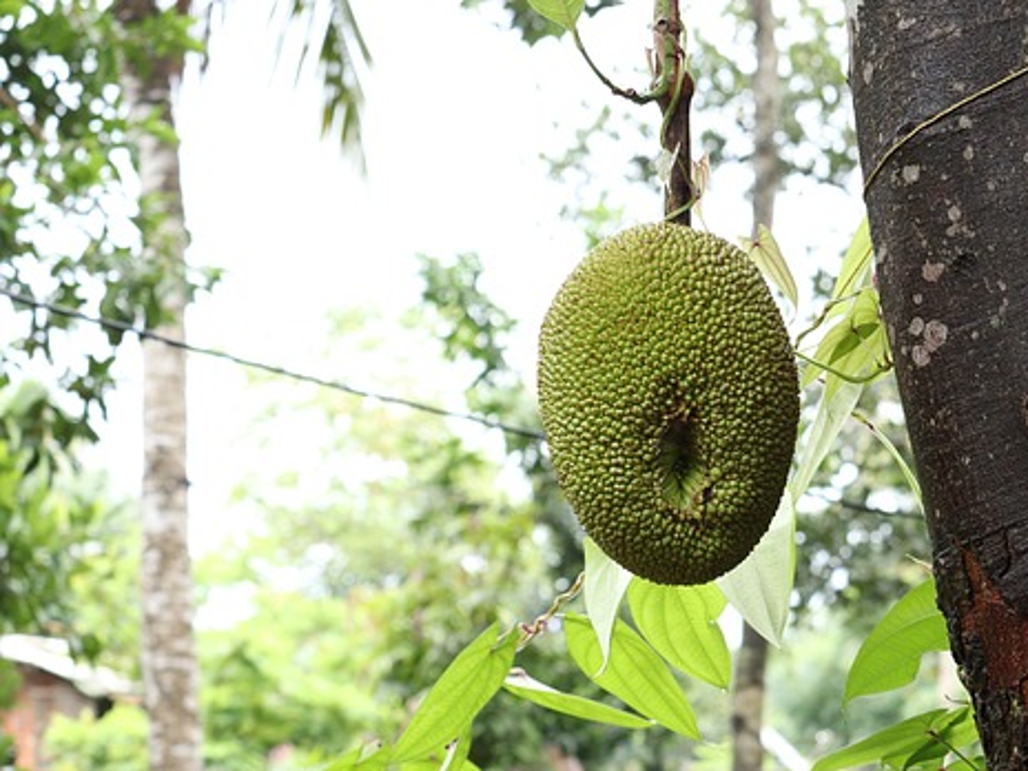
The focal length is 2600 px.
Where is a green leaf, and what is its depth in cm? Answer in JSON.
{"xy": [905, 741], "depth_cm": 226.4}
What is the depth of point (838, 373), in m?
2.194
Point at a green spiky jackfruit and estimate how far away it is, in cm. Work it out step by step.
Pixel: (670, 402)
Edges: (652, 224), (687, 583)
Apparent size = sqrt((687 - 652)^2 + (583 - 224)^2) = 361 px
True size: about 27.8 cm
Distance = focal length * true size / apparent size = 2600 * 27.8 / 361 = 200.2 cm
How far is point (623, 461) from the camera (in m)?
2.001
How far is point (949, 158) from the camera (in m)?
1.863
